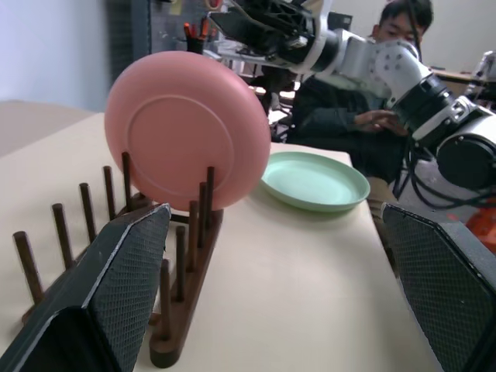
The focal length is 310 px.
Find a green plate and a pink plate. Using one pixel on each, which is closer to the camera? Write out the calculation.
Green plate: at (308, 181), depth ≈ 54.9 cm
Pink plate: at (184, 116), depth ≈ 28.9 cm
Comparison: 28.9 < 54.9
Closer to the camera: pink plate
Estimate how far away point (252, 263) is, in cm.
34.7
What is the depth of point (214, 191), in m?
0.34
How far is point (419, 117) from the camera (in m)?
0.35
